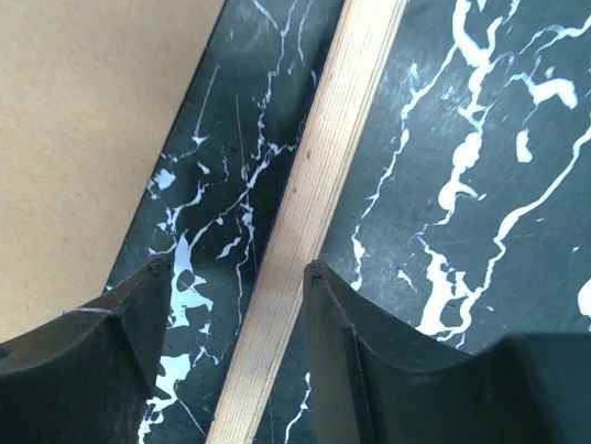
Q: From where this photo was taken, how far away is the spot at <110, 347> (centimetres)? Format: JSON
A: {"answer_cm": 8.6}
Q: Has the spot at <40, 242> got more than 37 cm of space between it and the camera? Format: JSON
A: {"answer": false}
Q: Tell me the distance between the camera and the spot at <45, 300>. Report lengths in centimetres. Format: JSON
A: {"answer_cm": 18.5}
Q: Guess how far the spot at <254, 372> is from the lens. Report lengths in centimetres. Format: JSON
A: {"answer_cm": 19.3}
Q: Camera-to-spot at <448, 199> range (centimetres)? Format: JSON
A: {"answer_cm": 17.9}
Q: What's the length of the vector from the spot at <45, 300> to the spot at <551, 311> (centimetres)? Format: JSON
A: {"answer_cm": 20.1}
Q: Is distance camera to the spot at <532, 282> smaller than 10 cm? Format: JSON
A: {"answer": false}
